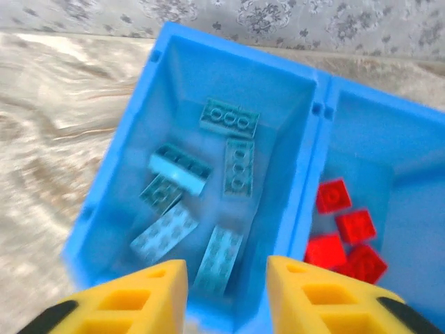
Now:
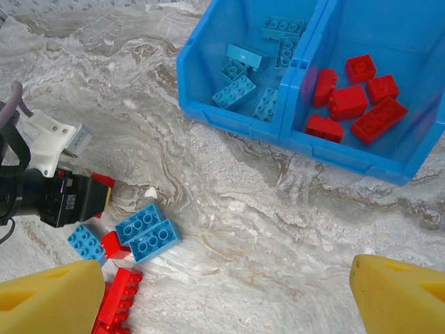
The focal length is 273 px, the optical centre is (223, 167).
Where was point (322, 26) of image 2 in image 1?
[311, 198]
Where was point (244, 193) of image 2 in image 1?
out of view
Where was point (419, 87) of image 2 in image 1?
[397, 230]
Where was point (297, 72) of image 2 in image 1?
hidden
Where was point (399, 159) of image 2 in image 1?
out of view
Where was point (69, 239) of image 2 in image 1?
out of view
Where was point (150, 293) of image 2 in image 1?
out of view
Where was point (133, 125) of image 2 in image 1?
out of view
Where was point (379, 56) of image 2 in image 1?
[347, 169]
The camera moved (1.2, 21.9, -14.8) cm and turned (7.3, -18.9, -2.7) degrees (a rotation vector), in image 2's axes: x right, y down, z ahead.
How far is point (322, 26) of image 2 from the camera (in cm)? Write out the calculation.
Match in image 1: (311, 198)
Lens distortion: small
Corrected for the turn = (311, 198) rotated by (-7.3, 18.9, 2.7) degrees = (428, 251)
Disparity in y = 251 − 26 = 225 px
Pixels from centre = 251 − 167 = 84 px
Depth = (focal length × move down − pixels from centre × move ahead) / disparity = (273 × 21.9 − 84 × (-14.8)) / 225 = (5978.7 − (-1243.2)) / 225 = 7221.9 / 225 = 32.1 cm
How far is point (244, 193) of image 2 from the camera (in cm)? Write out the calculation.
Match in image 1: out of view, so can't triangulate
Depth ≈ 38.1 cm
